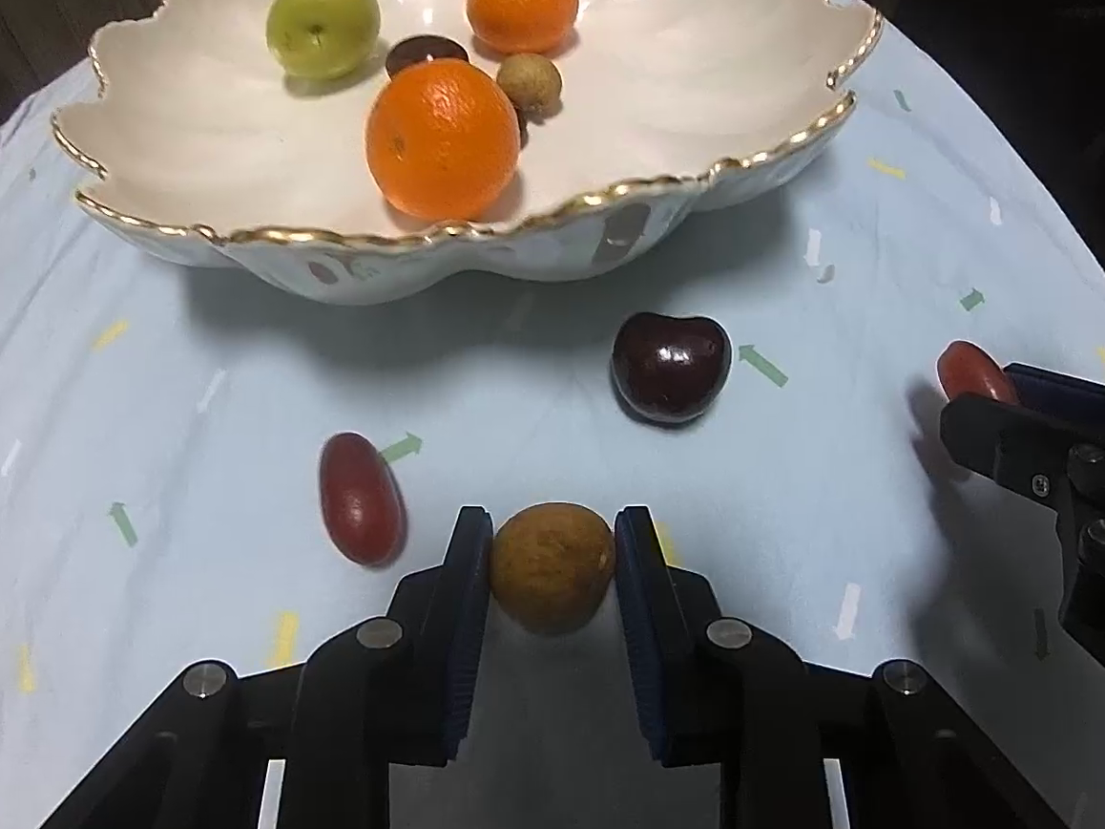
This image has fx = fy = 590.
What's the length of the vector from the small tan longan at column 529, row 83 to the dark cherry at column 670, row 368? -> Approx. 11.4 centimetres
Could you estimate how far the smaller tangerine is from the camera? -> Approx. 19.2 centimetres
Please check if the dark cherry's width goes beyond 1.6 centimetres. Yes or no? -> Yes
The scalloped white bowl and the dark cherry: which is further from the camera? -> The scalloped white bowl
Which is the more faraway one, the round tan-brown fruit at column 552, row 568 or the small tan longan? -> The small tan longan
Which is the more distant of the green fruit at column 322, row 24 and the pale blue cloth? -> The green fruit
